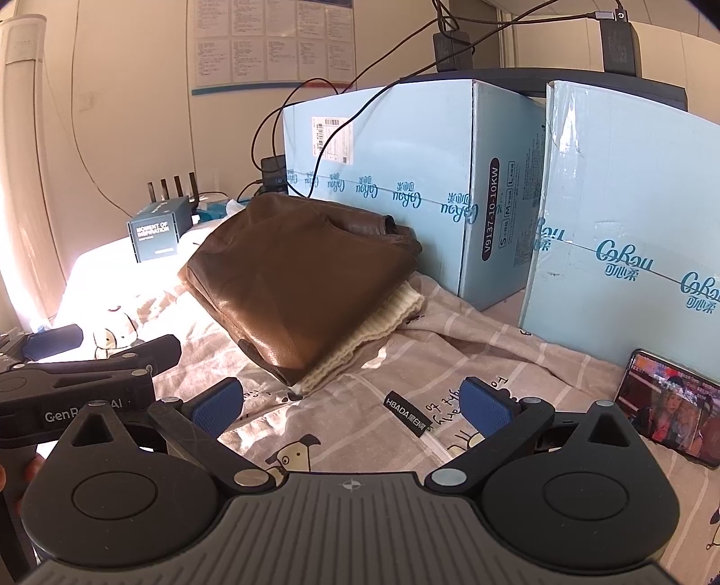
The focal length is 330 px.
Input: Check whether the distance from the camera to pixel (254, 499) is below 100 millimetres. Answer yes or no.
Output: yes
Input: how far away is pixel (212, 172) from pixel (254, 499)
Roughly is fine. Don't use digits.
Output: two thousand forty-one millimetres
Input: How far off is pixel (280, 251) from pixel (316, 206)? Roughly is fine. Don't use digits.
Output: ninety-two millimetres
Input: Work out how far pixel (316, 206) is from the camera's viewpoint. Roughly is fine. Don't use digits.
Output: four hundred five millimetres
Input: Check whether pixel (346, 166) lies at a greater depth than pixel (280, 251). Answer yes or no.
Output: yes
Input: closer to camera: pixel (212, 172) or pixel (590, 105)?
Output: pixel (590, 105)
